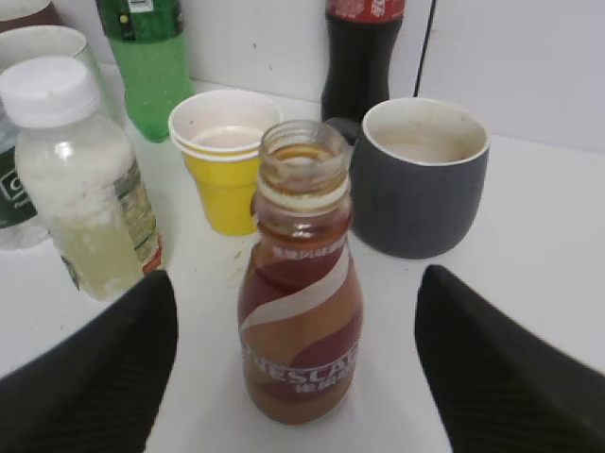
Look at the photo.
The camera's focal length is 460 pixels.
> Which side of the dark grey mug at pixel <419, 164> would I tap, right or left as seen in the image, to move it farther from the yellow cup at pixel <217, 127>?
left
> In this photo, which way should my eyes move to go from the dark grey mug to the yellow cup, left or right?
left
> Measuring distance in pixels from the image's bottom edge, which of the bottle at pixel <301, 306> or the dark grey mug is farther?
the dark grey mug
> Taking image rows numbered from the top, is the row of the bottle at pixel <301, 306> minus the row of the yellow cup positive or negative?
positive
